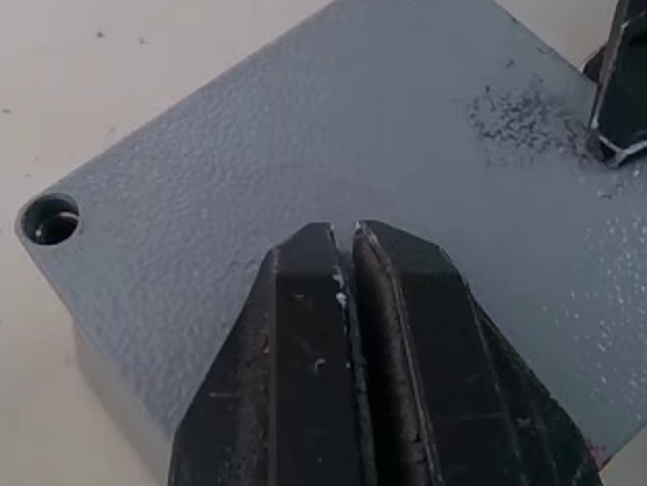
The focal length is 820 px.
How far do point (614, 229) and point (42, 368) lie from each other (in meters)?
0.10

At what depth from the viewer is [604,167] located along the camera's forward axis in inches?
4.50

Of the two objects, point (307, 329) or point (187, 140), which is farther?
point (187, 140)

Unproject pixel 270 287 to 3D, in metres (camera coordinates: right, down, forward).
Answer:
(-0.006, 0.004, 0.085)

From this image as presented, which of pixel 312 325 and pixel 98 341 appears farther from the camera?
pixel 98 341

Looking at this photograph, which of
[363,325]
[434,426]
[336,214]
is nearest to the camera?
[434,426]

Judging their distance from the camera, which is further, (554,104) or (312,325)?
(554,104)

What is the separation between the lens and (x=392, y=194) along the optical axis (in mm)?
113

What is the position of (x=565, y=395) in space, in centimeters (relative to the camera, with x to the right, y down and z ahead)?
(2.9, 1.8, 10.2)

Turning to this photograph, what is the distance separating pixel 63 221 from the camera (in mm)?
109

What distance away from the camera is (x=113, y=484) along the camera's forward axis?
14.6 centimetres

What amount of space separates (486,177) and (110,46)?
0.11 m

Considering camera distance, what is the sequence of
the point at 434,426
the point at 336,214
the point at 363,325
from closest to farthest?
the point at 434,426
the point at 363,325
the point at 336,214

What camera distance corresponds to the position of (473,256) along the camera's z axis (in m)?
0.11

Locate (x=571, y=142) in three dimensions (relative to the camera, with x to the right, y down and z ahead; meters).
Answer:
(0.035, -0.014, 0.116)

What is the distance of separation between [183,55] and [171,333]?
0.349ft

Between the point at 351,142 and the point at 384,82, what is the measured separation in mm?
12

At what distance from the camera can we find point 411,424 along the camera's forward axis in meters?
0.07

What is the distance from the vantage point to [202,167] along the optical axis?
0.11 m

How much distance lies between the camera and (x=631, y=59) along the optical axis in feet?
0.40

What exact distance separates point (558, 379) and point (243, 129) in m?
0.05

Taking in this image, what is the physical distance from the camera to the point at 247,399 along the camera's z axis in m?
0.07
